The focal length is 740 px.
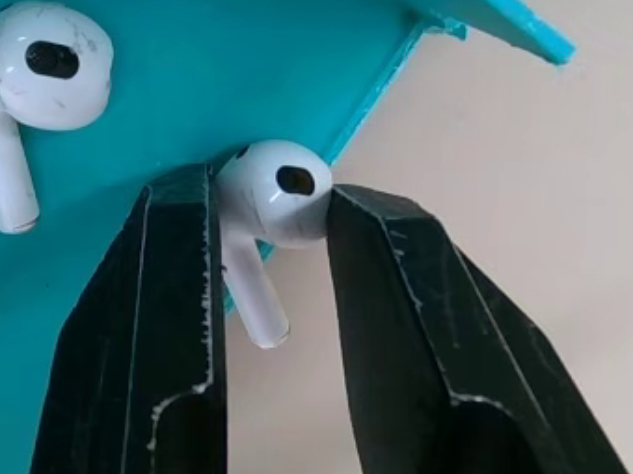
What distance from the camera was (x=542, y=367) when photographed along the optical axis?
70mm

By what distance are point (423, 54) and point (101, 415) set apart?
8.0 cm

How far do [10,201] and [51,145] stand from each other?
1.1 cm

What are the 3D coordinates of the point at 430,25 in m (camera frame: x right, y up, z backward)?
(0.017, 0.032, -0.111)

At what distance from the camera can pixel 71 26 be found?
0.087m

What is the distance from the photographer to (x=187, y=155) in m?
0.109

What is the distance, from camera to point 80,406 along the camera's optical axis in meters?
0.060

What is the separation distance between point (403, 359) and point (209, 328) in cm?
1.9

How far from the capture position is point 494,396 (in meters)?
0.067

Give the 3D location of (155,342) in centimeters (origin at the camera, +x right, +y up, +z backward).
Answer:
(-1.4, -0.9, -6.4)

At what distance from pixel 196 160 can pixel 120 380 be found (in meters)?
0.054

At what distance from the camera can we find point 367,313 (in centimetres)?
8.4

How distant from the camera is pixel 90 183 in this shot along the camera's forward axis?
0.105 metres

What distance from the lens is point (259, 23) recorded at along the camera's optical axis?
104 mm

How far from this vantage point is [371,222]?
0.083 metres

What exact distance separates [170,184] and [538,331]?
0.043 metres

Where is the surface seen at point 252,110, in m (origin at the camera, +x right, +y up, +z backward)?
(-0.010, 0.019, -0.110)

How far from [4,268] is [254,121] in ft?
0.143
